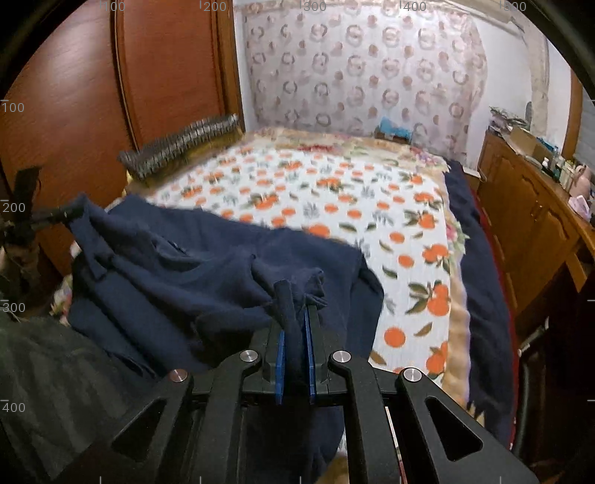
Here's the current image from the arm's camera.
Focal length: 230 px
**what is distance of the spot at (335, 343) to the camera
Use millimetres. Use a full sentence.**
By my estimate, the spot at (335, 343) is 87 mm from the camera.

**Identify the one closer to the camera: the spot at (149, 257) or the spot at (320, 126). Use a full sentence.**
Weighing the spot at (149, 257) against the spot at (320, 126) for camera distance, the nearer is the spot at (149, 257).

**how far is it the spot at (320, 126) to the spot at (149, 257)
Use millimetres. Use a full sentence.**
The spot at (320, 126) and the spot at (149, 257) sit about 2231 mm from each other.

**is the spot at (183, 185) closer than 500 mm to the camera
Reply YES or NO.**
YES.

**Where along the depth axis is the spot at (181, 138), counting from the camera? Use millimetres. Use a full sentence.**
Measured from the camera, the spot at (181, 138) is 408 mm away.

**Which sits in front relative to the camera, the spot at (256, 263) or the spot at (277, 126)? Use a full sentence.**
Between the spot at (256, 263) and the spot at (277, 126), the one more in the foreground is the spot at (256, 263).

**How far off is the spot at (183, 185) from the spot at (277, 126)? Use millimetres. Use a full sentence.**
In the real scene, the spot at (277, 126) and the spot at (183, 185) are separated by 2113 mm, point to point.

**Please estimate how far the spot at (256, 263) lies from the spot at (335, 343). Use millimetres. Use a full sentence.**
As the crow flies, the spot at (256, 263) to the spot at (335, 343) is 90 mm.

